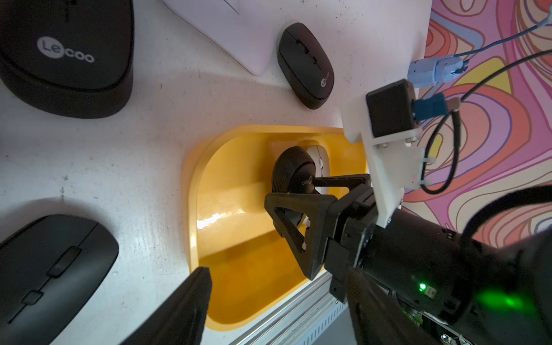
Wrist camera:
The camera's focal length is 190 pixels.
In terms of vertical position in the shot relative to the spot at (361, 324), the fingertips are further up.
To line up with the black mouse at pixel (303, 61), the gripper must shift right.
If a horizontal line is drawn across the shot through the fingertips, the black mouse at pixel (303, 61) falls above it.
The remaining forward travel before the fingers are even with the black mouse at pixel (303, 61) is 19 cm.
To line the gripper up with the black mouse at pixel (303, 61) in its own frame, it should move 3 cm to the right and 9 cm up.
